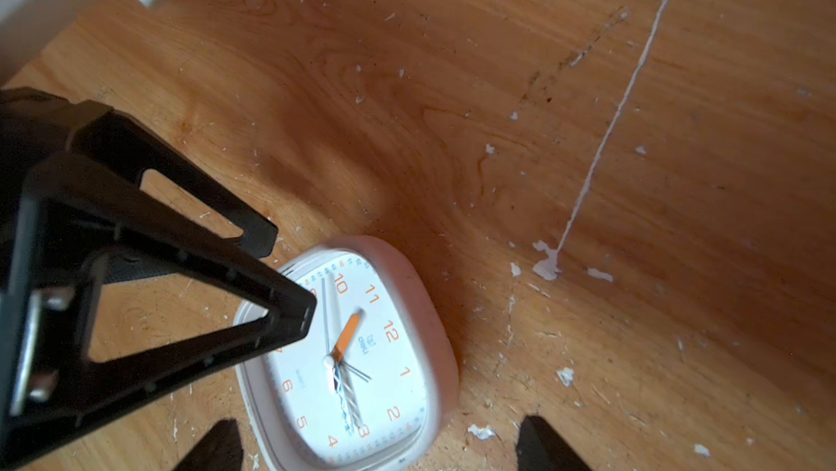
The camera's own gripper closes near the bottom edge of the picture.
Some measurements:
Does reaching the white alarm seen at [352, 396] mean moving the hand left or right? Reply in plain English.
The side of the gripper that the white alarm seen at [352, 396] is on is the left.
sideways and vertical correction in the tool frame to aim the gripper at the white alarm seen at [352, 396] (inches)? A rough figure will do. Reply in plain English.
In the tool frame, pointing the fingers straight at the white alarm seen at [352, 396] calls for a shift of 1 in left and 3 in down.
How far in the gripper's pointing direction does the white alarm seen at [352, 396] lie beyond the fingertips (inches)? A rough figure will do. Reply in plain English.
The along-axis distance from the fingertips to the white alarm seen at [352, 396] works out to 3 in.
